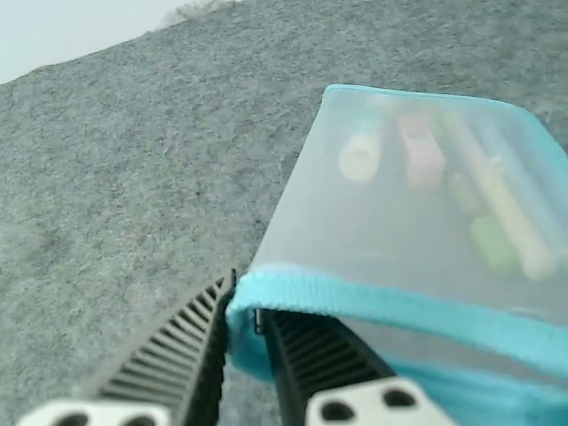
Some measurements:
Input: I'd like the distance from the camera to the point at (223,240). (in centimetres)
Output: approx. 21.6 cm
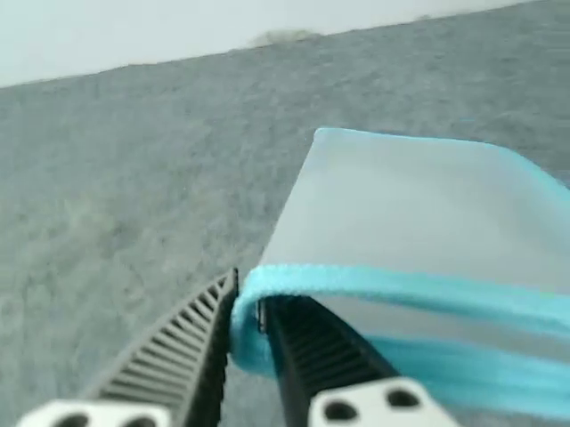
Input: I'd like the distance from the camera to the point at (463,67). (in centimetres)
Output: approx. 31.0 cm
